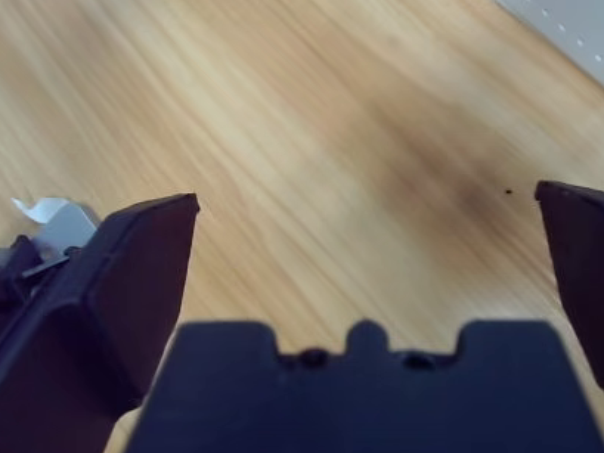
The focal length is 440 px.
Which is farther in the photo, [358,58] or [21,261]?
[21,261]

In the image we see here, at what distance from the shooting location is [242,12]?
289mm

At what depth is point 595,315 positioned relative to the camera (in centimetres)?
8.3

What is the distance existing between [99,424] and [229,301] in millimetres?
188

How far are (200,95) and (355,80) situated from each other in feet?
0.334

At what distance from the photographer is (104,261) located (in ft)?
0.276

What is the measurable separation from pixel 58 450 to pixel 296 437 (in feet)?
0.156

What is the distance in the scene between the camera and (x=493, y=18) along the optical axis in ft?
0.781

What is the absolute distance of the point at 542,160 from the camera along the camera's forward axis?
223 mm

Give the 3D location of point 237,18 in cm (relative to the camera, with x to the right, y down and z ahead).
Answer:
(-4.1, -13.5, 29.0)

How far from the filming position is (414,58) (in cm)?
25.1

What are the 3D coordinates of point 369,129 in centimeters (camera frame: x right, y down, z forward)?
(4.0, -5.8, 25.6)

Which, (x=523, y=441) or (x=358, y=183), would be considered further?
(x=358, y=183)

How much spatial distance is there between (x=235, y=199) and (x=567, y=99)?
20.1cm

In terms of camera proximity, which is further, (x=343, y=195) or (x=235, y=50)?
(x=235, y=50)

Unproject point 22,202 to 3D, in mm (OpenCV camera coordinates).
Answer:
(-184, -16, 320)

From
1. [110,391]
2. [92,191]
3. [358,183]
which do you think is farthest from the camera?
[92,191]

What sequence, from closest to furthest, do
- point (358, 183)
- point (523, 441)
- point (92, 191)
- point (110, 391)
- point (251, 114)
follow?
1. point (523, 441)
2. point (110, 391)
3. point (358, 183)
4. point (251, 114)
5. point (92, 191)

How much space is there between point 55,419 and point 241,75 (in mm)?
246

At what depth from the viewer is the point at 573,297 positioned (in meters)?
0.092

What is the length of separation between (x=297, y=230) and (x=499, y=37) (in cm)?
16.2

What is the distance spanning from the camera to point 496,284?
8.86 inches

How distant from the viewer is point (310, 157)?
0.266 m
